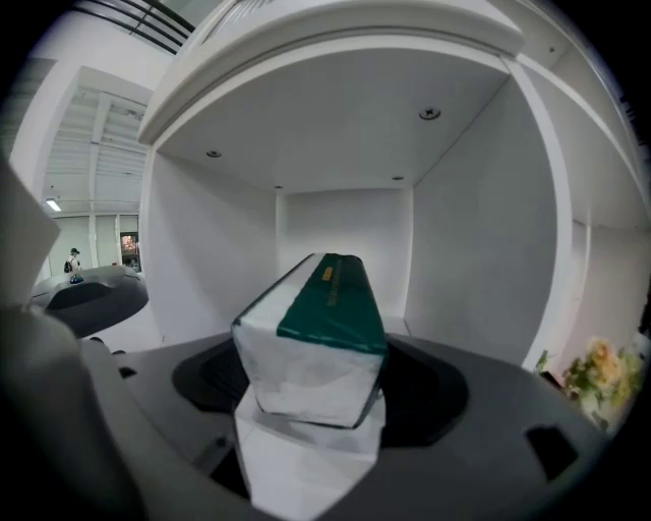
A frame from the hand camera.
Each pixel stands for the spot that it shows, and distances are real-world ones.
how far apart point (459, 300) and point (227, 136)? 0.232 meters
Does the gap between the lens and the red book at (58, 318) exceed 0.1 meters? I don't see any red book in this image.
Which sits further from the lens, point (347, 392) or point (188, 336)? point (188, 336)
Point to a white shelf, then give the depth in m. (346, 219), 0.279 meters
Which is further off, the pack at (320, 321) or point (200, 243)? point (200, 243)
